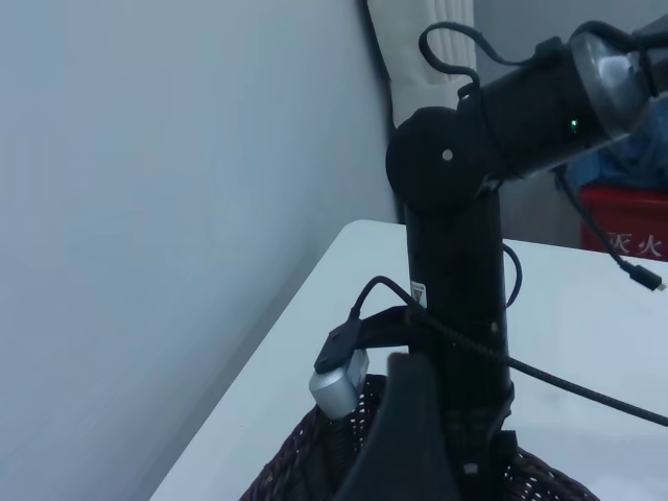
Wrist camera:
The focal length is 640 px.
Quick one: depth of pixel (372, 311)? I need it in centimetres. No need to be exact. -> Looking through the camera, pixel (372, 311) is about 81 centimetres away.
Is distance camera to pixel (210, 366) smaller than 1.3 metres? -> Yes
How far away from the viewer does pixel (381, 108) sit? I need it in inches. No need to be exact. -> Along the camera's viewing axis, pixel (381, 108) is 46 inches out.
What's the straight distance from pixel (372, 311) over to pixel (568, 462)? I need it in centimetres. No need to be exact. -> Pixel (568, 462) lies at a distance from pixel (372, 311) of about 30 centimetres.
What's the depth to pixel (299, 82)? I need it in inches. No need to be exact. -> Measured from the camera, pixel (299, 82) is 35 inches away.
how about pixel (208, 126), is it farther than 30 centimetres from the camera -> Yes
